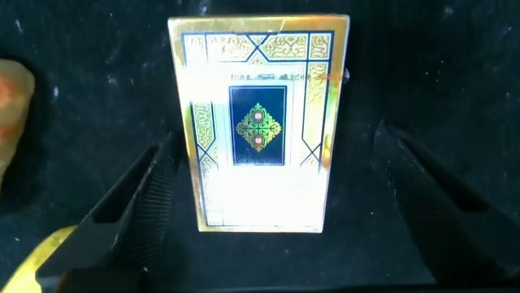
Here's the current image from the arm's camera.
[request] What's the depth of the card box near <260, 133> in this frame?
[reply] 10.5 cm
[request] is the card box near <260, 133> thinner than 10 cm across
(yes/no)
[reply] yes
